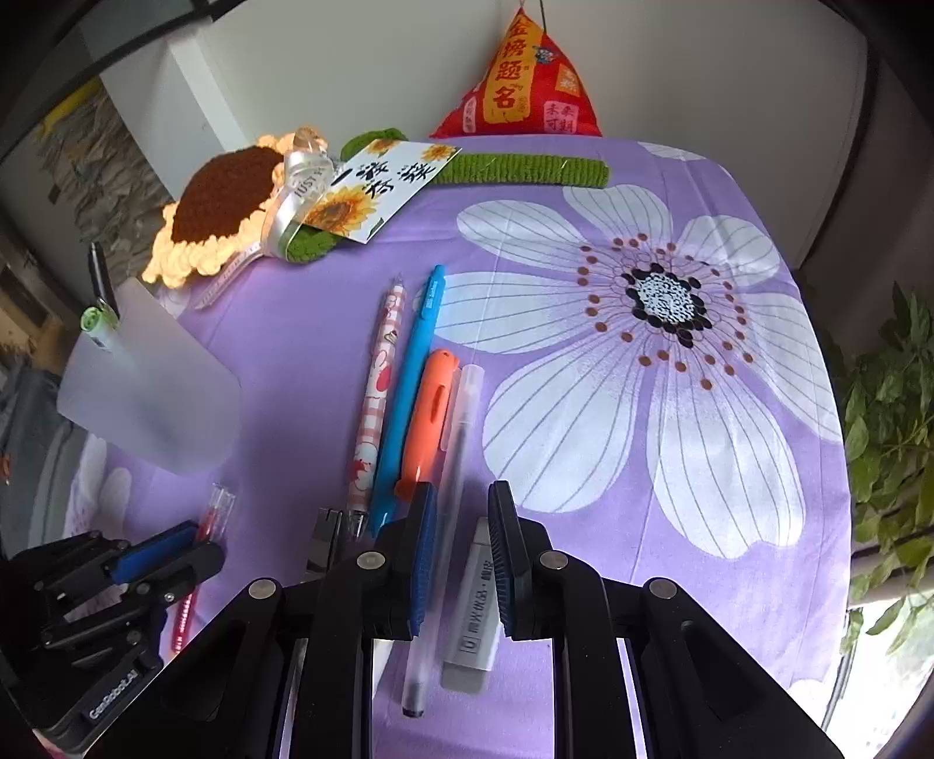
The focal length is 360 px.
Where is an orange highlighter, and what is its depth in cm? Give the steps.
Location: (426, 425)
Endpoints: (407, 502), (444, 350)
Size in pixels = √((444 − 407)² + (502 − 350)²) = 156 px
Real size ≈ 6.7 cm
Depth = focal length × real size / size in pixels = 360 × 6.7 / 156 = 15.5 cm
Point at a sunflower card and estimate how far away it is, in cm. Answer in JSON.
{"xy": [387, 172], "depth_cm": 22.0}
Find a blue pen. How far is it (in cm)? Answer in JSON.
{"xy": [384, 501], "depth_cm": 13.6}
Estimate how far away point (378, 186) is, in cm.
21.4
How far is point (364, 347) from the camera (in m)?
0.183
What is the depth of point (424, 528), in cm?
9.4
